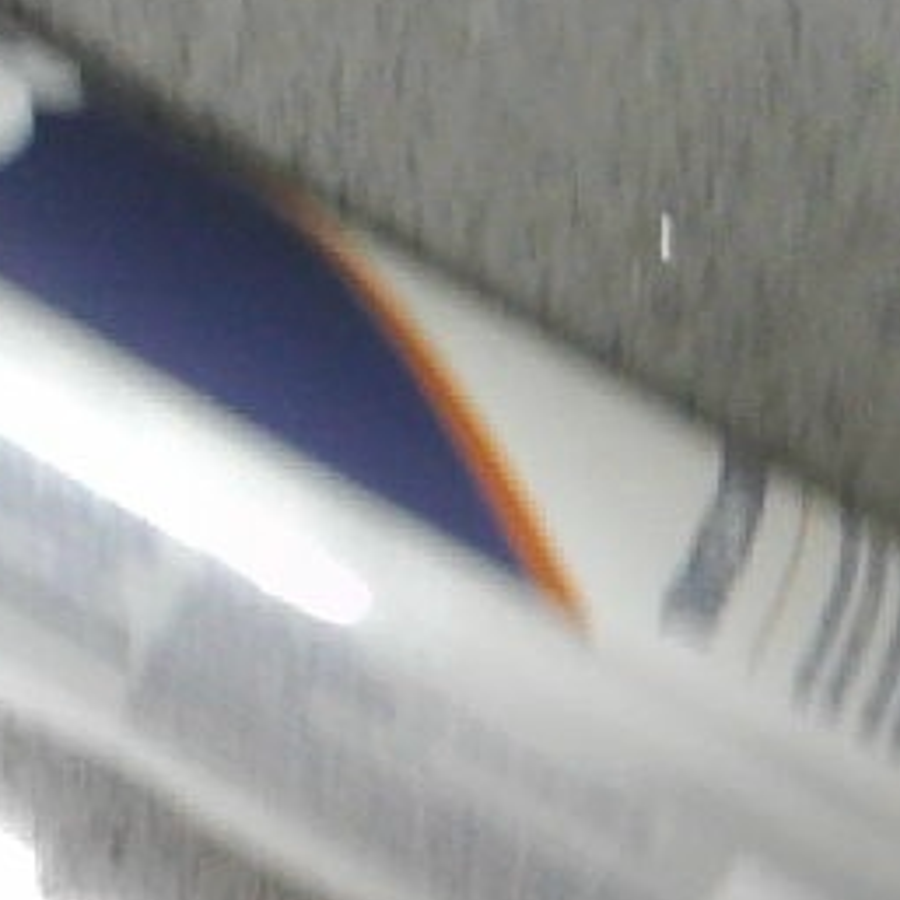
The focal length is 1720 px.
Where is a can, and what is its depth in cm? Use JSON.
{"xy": [50, 393], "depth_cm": 17.6}
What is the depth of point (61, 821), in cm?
24.9
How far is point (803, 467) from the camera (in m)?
0.256
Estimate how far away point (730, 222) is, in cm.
25.6
